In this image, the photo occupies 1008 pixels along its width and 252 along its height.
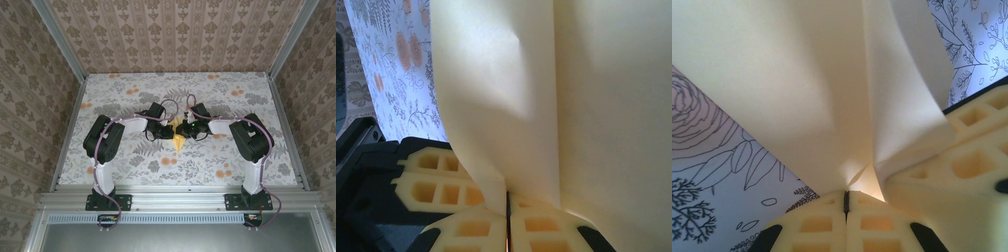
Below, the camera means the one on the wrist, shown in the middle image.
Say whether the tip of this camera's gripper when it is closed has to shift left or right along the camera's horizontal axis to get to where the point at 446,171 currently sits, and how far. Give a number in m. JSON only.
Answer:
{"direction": "left", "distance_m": 0.031}

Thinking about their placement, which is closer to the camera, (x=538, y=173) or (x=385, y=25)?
(x=538, y=173)

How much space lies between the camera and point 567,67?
7.6cm

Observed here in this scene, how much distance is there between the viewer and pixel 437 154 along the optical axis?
0.361 ft

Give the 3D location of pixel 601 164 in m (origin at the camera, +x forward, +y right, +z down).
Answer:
(0.075, 0.036, 0.014)

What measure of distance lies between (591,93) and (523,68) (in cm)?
2.5

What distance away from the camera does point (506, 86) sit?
7.1cm

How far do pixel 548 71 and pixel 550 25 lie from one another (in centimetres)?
1.5

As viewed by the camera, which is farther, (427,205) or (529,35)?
(427,205)

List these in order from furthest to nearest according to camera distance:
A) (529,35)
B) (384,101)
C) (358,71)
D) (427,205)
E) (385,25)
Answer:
1. (358,71)
2. (384,101)
3. (385,25)
4. (427,205)
5. (529,35)

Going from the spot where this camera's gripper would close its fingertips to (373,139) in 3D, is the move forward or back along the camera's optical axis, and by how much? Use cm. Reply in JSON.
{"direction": "forward", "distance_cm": 3.6}

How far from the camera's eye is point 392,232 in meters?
0.077

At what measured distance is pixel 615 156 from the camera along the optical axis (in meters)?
0.070

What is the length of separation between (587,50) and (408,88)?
0.732ft

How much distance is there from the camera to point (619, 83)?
0.208 feet

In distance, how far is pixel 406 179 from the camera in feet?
0.305

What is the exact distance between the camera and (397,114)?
324mm

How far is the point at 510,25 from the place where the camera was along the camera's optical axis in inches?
2.53

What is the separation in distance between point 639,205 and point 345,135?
0.472ft

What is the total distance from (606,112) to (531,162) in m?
0.032

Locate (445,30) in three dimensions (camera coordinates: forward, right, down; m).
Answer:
(0.072, -0.021, -0.034)

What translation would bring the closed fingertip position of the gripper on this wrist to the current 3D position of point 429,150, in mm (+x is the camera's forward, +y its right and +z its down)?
(18, -42, -22)

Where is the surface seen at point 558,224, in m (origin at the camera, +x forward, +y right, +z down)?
(0.065, 0.017, 0.032)

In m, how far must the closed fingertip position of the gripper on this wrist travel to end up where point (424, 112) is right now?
0.157

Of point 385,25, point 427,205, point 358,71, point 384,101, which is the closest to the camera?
point 427,205

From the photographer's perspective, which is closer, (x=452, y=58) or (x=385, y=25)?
(x=452, y=58)

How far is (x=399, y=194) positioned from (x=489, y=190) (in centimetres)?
3.9
